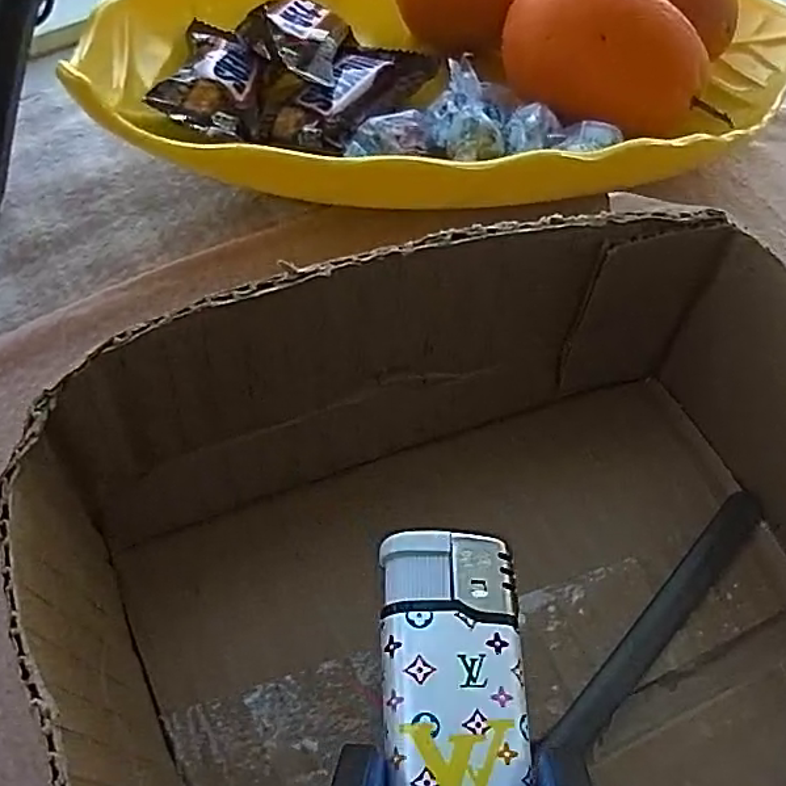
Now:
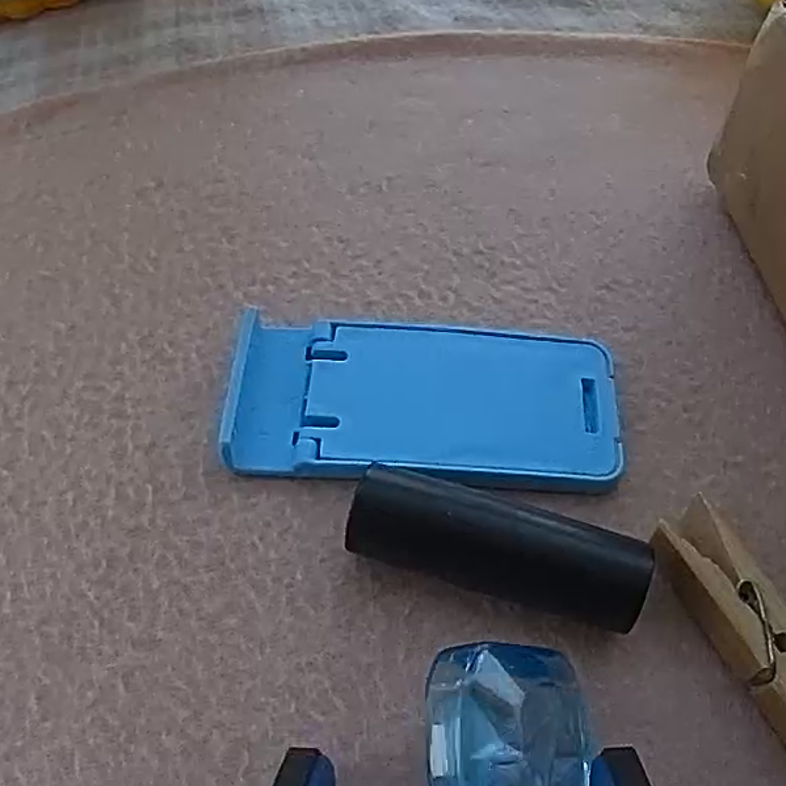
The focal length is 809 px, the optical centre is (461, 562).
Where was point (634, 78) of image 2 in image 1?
hidden
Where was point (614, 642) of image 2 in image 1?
out of view
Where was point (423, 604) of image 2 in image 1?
out of view
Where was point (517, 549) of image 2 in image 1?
out of view
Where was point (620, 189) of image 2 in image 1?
hidden
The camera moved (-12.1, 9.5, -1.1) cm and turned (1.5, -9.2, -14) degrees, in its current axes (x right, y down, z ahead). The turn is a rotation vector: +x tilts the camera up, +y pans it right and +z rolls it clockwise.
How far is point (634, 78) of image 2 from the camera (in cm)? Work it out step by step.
Match in image 1: hidden, so can't triangulate
Depth ≈ 22.6 cm
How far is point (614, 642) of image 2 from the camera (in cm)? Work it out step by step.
Match in image 1: out of view, so can't triangulate
Depth ≈ 14.1 cm
